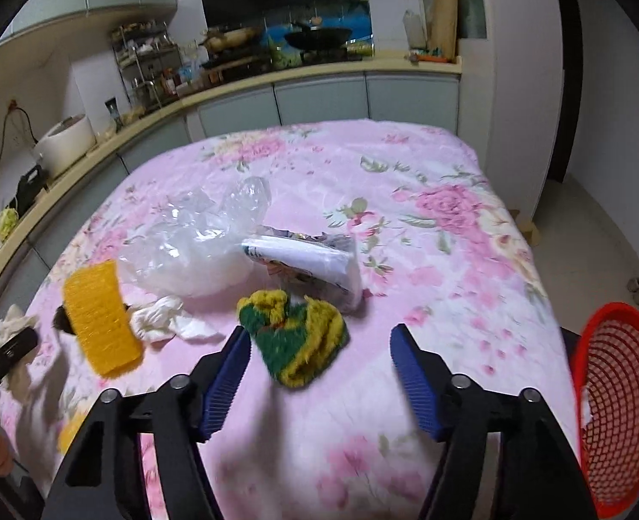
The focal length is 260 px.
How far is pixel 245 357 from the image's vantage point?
4.31 inches

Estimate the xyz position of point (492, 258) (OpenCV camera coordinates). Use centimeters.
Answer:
(12.9, -0.2, 16.6)

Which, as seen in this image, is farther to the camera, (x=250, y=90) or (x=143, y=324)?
(x=250, y=90)

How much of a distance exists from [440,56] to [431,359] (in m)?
1.189

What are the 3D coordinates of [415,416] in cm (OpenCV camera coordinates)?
(4.7, 7.6, 10.6)

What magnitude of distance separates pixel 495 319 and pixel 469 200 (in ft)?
0.444

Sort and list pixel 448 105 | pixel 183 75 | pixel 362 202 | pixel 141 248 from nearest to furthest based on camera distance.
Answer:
pixel 141 248 < pixel 362 202 < pixel 448 105 < pixel 183 75

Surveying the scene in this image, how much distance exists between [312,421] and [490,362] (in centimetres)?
10.3

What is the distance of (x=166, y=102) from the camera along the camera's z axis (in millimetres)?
1009

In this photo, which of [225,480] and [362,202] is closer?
[225,480]

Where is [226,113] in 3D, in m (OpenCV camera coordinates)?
(-0.397, -0.627, 0.953)

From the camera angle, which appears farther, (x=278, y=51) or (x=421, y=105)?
(x=278, y=51)

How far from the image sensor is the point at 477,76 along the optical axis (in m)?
0.611

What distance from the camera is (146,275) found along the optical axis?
151 mm

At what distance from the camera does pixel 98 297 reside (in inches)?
5.40

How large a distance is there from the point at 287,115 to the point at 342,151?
0.784 metres

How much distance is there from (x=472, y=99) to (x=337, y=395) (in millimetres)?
1025

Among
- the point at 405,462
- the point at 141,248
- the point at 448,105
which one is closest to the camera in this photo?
the point at 405,462

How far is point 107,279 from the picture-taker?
142 millimetres

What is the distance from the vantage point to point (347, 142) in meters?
0.350

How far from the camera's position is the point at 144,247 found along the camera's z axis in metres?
0.152

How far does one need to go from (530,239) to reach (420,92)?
2.313ft

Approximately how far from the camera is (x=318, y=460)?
3.95 inches
